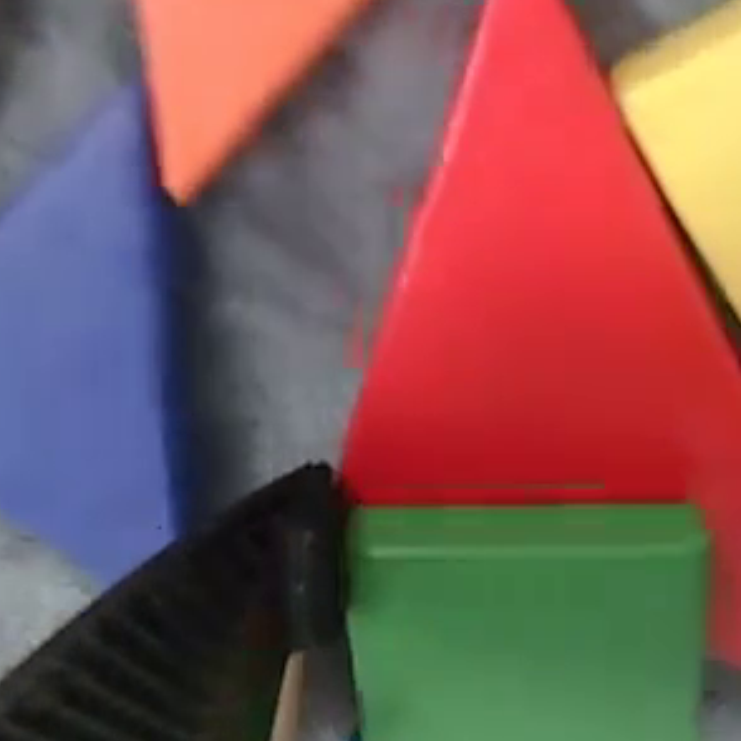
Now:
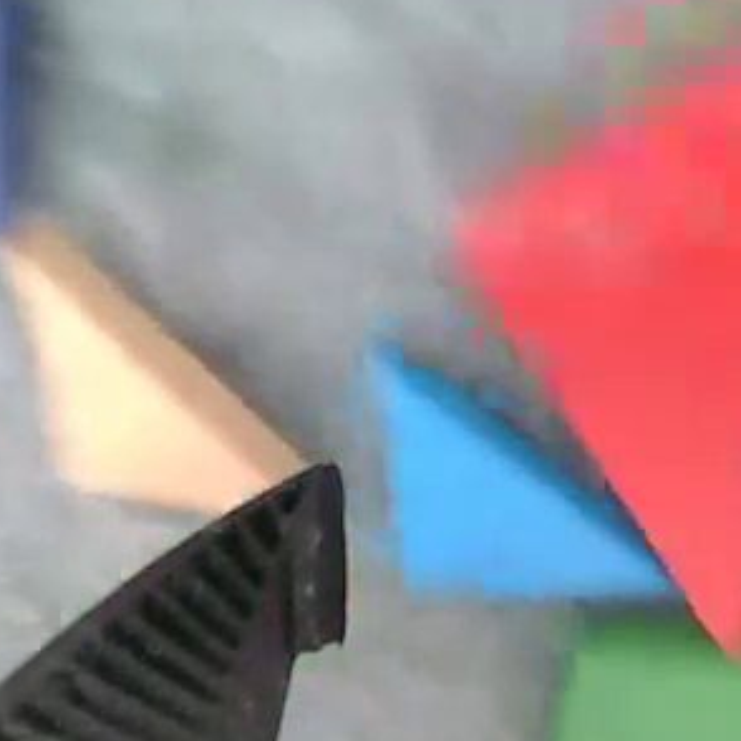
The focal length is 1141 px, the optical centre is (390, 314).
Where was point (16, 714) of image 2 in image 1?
on the gripper
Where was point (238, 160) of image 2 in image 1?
hidden
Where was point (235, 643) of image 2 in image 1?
on the gripper
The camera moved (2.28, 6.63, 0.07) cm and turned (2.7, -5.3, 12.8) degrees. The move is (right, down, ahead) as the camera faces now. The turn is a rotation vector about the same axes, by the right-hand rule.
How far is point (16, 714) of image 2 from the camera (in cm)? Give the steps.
Same point in image 1: it moves with the camera, so can't triangulate
Depth ~ 8.9 cm
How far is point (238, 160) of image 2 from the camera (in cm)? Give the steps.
Same point in image 1: hidden, so can't triangulate
Depth ~ 13.4 cm
